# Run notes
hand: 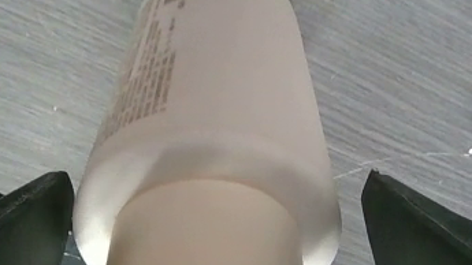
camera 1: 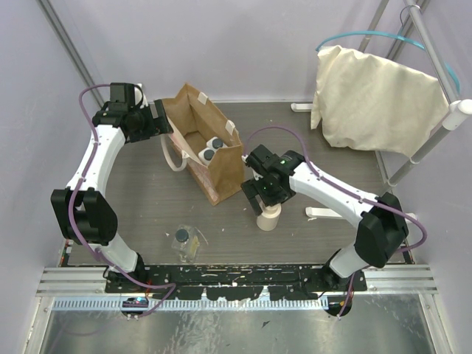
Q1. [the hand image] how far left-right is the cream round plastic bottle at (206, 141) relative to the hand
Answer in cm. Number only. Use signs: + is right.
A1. -0.2

